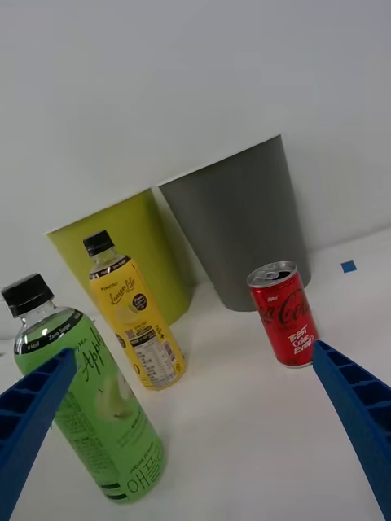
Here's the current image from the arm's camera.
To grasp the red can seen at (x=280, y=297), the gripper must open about 5.0 cm.
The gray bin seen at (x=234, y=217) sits 43.3 cm from the camera.
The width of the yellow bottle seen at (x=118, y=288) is 5.8 cm.
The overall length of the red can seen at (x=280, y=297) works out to 11.3 cm.
